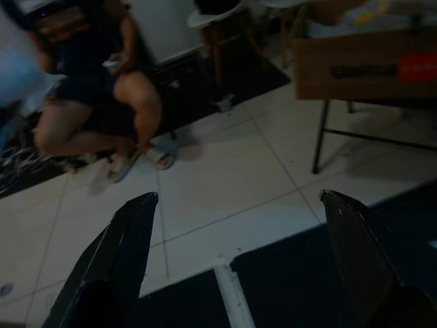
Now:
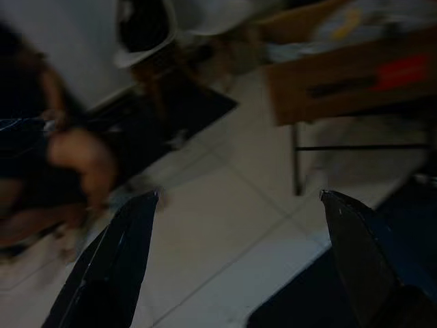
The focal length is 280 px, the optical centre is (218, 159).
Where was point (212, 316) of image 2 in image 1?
[207, 249]
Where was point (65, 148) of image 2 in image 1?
[125, 87]
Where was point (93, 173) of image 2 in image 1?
[142, 112]
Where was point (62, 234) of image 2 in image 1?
[113, 160]
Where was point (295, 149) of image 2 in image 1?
[322, 130]
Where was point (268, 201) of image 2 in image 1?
[286, 173]
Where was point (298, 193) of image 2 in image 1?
[314, 172]
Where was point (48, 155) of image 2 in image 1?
[113, 91]
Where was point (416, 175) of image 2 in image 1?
out of view
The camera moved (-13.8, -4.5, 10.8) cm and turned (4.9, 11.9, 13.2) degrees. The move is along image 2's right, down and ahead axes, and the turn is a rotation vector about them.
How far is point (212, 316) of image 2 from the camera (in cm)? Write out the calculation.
Match in image 1: (207, 249)
Lens distortion: small
Without the rotation = (207, 249) rotated by (-4.9, -11.9, -13.2) degrees = (172, 286)
Parallax in x = 172 - 212 = -40 px
Pixels from centre = 172 - 218 = -46 px
Depth = (focal length * move right - pixels from centre * move ahead) / parallax = (280 * (-13.8) - (-46) * 10.8) / (-40) = (-3864 - (-496.8)) / (-40) = -3367.2 / (-40) = 84.2 cm
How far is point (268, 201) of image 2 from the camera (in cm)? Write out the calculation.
Match in image 1: (286, 173)
Lens distortion: small
Without the rotation = (286, 173) rotated by (-4.9, -11.9, -13.2) degrees = (231, 187)
Parallax in x = 231 - 268 = -37 px
Pixels from centre = 231 - 218 = 13 px
Depth = (focal length * move right - pixels from centre * move ahead) / parallax = (280 * (-13.8) - 13 * 10.8) / (-37) = (-3864 - 140.4) / (-37) = -4004.4 / (-37) = 108.2 cm
